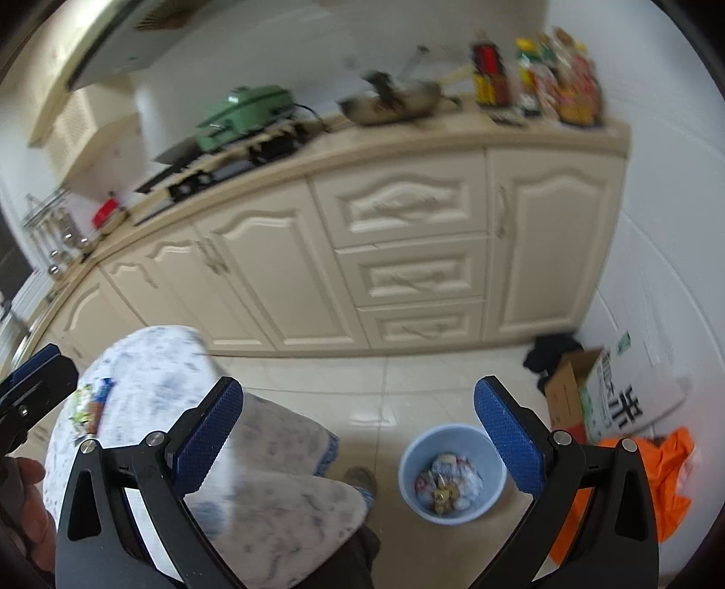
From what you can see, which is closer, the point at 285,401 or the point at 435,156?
the point at 435,156

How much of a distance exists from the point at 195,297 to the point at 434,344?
3.142 ft

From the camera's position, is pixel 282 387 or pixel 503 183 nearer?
pixel 503 183

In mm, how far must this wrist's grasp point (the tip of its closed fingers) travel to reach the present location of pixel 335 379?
1035

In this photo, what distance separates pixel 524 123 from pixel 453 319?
2.121 feet

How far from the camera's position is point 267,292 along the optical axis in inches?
36.45

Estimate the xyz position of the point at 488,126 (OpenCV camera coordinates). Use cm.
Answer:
(29.9, -38.8, 49.3)

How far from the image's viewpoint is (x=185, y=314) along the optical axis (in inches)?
43.58

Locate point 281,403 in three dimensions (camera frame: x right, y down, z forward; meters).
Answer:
(-0.316, 0.442, 1.097)

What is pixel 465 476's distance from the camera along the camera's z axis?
2.184 feet

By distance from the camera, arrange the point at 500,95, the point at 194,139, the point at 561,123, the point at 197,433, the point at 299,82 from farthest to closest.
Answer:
1. the point at 299,82
2. the point at 194,139
3. the point at 500,95
4. the point at 561,123
5. the point at 197,433

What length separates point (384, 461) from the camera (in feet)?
2.711

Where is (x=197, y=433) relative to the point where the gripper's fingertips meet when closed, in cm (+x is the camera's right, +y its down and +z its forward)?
(-5.0, 0.5, -6.0)

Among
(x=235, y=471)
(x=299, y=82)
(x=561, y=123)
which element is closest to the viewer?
(x=235, y=471)

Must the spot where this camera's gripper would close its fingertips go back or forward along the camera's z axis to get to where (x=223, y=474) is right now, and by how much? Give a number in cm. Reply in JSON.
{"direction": "forward", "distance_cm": 7.4}

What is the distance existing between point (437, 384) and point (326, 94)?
1.233 meters

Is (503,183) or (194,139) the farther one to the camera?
(194,139)

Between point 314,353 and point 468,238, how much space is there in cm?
77.9

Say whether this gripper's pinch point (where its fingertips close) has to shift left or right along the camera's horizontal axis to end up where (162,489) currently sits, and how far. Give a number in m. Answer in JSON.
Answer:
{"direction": "left", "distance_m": 0.047}

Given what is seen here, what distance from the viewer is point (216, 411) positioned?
0.083 meters

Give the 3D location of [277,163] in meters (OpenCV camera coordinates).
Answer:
(-0.207, -0.353, 0.652)

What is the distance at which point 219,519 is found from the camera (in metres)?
0.168

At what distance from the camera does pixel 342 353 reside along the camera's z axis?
1.133 metres

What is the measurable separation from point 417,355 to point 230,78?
1.470 metres

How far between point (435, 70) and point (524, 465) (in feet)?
3.943

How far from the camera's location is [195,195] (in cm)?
73.2

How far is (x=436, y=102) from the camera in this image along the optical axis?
2.057ft
